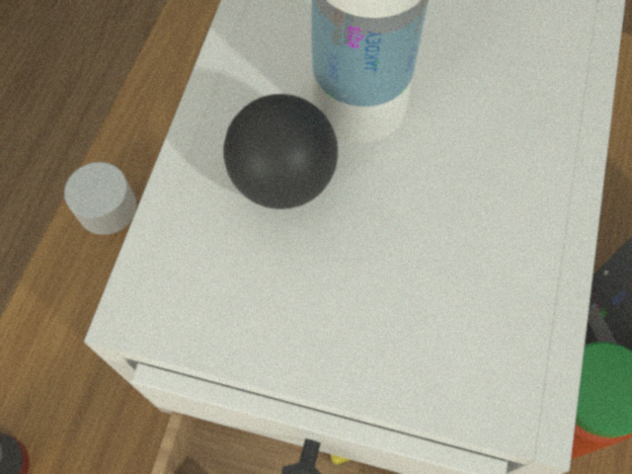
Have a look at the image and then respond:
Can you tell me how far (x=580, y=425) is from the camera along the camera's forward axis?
0.473m

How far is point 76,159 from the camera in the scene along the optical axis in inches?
59.95

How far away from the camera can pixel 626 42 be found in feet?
2.442

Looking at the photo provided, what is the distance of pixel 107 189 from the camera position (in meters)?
0.633

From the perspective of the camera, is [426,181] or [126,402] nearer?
[426,181]

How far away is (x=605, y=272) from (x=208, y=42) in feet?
1.031

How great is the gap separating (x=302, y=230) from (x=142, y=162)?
1.028 feet

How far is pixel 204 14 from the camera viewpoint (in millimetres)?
759

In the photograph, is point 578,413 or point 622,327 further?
point 622,327

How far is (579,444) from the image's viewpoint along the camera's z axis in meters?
0.499

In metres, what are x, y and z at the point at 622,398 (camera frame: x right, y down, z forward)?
(0.200, 0.105, 0.470)

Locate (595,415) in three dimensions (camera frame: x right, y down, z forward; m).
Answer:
(0.180, 0.115, 0.466)

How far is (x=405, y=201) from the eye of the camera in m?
0.433

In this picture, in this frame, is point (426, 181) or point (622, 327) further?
point (622, 327)

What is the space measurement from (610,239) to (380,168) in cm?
31.6

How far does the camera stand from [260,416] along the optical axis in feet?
1.320

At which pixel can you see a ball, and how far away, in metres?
(280, 151), 0.377 metres

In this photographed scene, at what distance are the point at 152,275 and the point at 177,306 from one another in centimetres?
2.5
